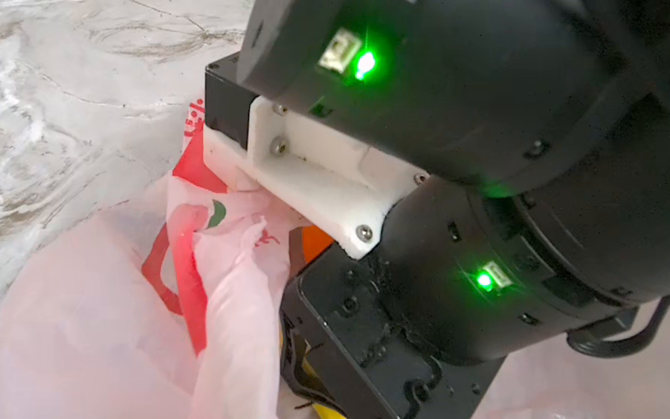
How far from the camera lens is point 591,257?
0.122 m

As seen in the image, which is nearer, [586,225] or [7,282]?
[586,225]

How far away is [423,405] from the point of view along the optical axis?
0.160 metres

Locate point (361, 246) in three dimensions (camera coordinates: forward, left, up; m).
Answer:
(0.158, -0.007, -0.011)

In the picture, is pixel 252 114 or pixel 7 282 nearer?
pixel 252 114

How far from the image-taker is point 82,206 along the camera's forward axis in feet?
1.033

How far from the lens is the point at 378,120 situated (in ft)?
0.305

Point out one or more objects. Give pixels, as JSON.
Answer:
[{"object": "plastic bag", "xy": [94, 342]}]

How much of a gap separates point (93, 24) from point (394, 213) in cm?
40.2

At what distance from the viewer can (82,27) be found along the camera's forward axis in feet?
1.415

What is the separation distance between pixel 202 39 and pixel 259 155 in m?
0.312

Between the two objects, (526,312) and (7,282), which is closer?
(526,312)

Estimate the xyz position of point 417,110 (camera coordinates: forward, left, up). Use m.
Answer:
(0.090, -0.013, 0.016)

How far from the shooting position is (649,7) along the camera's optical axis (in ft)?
0.272

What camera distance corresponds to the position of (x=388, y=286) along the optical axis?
0.164 metres

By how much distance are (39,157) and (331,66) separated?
331 mm

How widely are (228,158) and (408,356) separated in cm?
9.0

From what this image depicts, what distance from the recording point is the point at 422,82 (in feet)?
0.283
